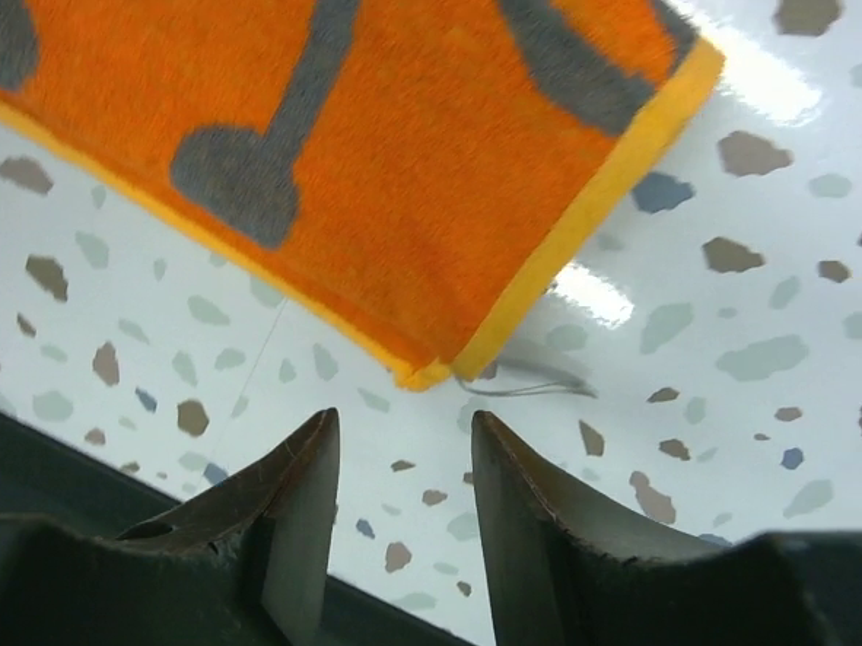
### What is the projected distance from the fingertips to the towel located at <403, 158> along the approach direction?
6.4 cm from the fingertips.

